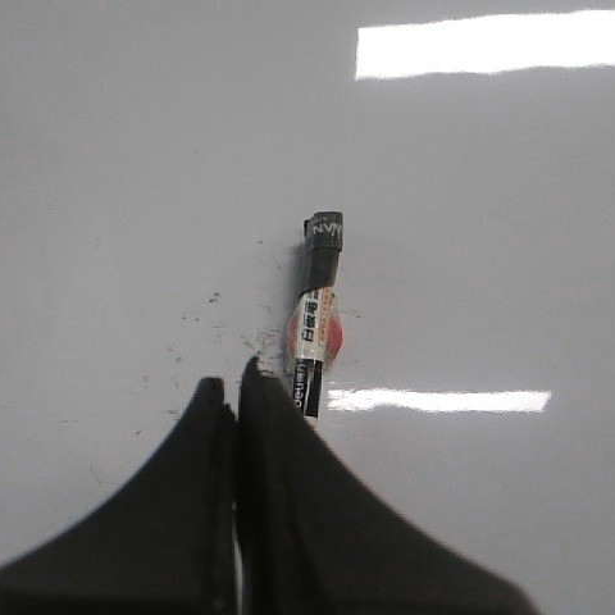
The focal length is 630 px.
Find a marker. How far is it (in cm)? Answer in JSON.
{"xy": [314, 329], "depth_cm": 31.5}
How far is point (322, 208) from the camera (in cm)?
35.9
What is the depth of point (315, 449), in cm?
9.2
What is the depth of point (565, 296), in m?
0.337
